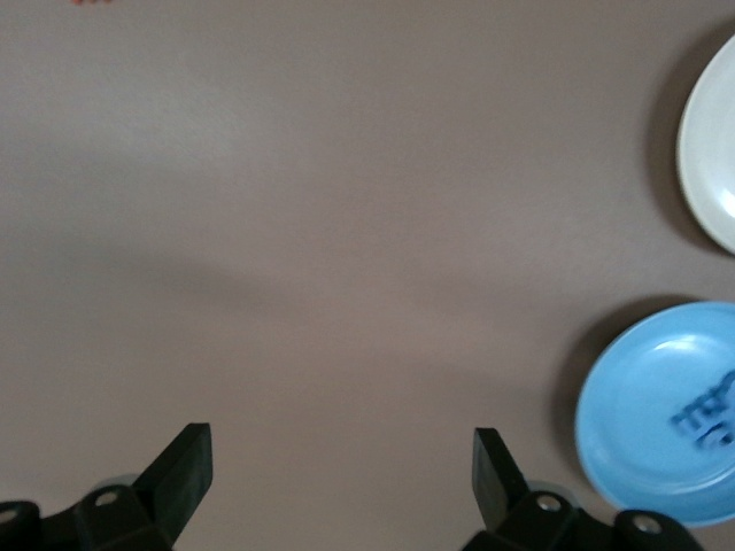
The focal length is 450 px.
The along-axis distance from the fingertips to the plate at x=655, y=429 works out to 0.22 meters.
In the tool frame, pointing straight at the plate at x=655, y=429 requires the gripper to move down.
